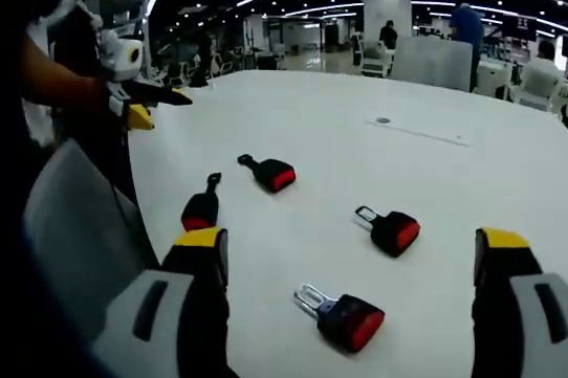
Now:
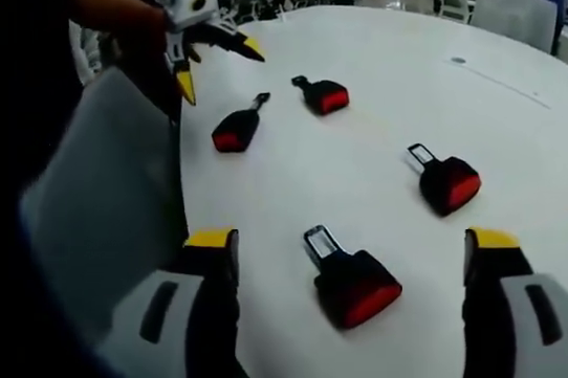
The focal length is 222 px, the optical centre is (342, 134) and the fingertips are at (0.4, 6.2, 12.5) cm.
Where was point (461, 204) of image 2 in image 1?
[408, 245]
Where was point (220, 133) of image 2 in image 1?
[188, 218]
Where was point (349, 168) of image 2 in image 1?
[310, 235]
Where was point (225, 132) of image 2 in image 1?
[193, 217]
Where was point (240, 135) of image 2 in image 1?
[208, 219]
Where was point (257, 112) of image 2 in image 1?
[215, 194]
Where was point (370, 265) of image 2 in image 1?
[354, 302]
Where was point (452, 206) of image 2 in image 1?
[401, 248]
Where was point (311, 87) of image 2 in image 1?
[259, 166]
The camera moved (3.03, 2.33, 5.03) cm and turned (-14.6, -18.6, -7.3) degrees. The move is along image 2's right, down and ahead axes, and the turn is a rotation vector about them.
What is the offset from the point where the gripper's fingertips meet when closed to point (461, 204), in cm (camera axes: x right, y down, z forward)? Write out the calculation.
Same point in image 1: (408, 245)
Lens distortion: too large to triangulate
Estimated depth ~ 17.7 cm
Right of the camera ~ 11.0 cm
Down from the camera ~ 6.5 cm
From the fingertips = (right, down, depth) - fingertips = (11.0, 6.5, 17.7) - (0.4, 6.2, 12.5) = (10.6, 0.3, 5.2) cm
Is that point where the fingertips would close? no
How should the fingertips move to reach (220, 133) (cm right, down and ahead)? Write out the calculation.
Same point in image 1: (188, 218)
Lens distortion: too large to triangulate
Estimated depth ~ 26.7 cm
Right of the camera ~ -16.5 cm
Down from the camera ~ -0.2 cm
From the fingertips = (right, down, depth) - fingertips = (-16.5, -0.2, 26.7) - (0.4, 6.2, 12.5) = (-16.9, -6.4, 14.2) cm
Is that point where the fingertips would close? no
